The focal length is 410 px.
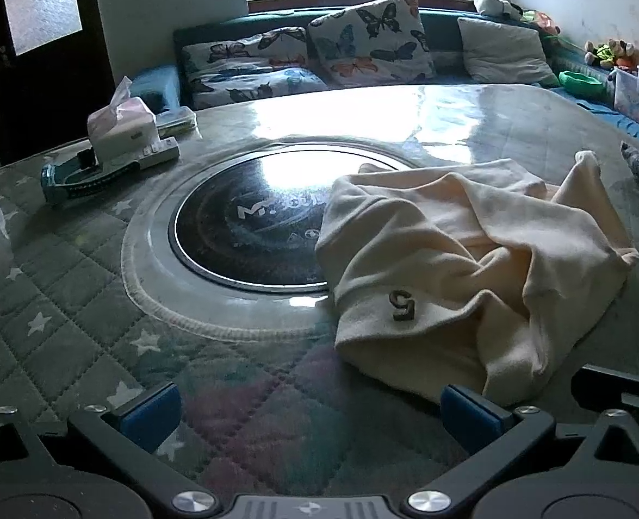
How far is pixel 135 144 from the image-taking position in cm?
46.3

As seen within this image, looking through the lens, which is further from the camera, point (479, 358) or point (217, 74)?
point (217, 74)

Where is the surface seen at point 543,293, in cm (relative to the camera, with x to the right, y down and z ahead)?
(12.1, 1.7, 19.4)

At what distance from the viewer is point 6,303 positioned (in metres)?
0.275

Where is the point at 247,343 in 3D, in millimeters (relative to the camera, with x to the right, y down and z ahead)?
(-43, 51, 237)

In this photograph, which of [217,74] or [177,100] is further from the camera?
[217,74]

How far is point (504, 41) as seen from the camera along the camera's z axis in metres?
1.955

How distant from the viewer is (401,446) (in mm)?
181

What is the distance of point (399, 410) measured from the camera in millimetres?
197

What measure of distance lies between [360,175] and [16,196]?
1.540ft

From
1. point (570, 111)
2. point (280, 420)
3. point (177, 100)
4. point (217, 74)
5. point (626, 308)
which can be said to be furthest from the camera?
point (217, 74)

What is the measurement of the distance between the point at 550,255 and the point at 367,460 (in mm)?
152

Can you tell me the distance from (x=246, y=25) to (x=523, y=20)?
5.841 ft

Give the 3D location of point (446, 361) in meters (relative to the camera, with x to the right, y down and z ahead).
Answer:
(0.069, 0.054, 0.206)

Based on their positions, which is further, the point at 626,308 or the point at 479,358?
the point at 626,308

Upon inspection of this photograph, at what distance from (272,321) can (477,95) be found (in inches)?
23.27

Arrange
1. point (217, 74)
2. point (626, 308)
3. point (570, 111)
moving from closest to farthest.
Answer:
point (626, 308), point (570, 111), point (217, 74)

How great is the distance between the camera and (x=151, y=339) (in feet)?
0.791

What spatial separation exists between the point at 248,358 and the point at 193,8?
2.132 meters

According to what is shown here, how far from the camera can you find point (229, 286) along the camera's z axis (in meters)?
0.281

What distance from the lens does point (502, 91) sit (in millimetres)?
661

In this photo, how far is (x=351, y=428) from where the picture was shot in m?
0.191

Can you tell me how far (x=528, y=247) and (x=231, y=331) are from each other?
0.187 meters
